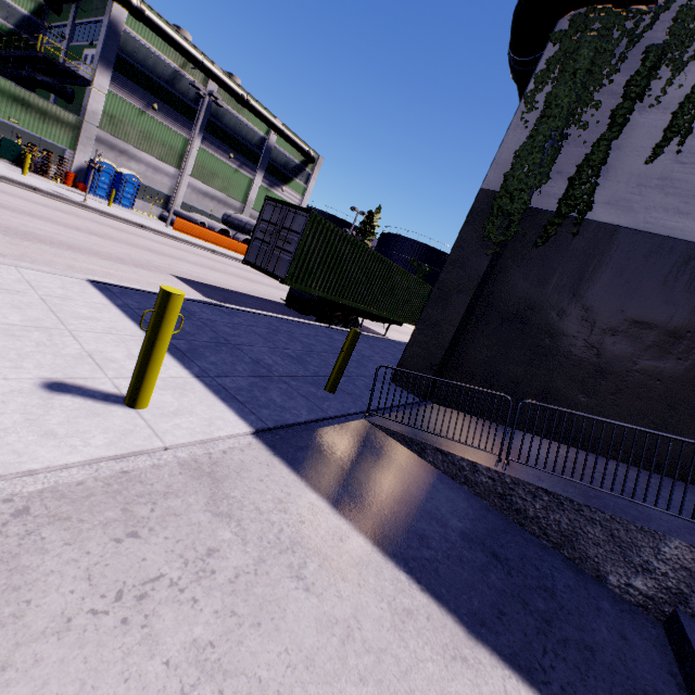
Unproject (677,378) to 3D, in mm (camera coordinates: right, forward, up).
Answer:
(5924, 6246, -556)

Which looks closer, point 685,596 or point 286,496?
point 286,496

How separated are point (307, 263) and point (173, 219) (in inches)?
1077

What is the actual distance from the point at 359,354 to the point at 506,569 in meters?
7.39

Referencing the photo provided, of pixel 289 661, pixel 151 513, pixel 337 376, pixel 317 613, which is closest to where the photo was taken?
pixel 289 661

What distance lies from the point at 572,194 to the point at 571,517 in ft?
20.9

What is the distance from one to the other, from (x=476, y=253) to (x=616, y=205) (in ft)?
8.85

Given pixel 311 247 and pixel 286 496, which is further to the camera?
pixel 311 247

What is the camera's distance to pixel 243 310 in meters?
9.48

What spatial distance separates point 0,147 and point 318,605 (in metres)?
32.9

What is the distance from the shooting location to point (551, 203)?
24.6 ft

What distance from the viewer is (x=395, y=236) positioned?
196ft

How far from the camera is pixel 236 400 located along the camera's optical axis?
4.33 m

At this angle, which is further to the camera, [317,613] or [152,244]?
[152,244]

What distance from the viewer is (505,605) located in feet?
9.56

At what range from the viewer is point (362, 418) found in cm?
562

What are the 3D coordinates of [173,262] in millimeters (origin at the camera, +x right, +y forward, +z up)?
(-7053, 14062, 3450)

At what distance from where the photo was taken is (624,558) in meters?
3.79

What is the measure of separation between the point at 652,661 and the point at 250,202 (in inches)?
1761

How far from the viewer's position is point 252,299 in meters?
13.5

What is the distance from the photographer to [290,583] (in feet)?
7.48

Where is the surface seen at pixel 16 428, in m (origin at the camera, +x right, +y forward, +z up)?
(-2.39, 2.51, -0.58)

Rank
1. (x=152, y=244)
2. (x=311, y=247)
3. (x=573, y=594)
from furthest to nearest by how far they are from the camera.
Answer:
(x=152, y=244), (x=311, y=247), (x=573, y=594)
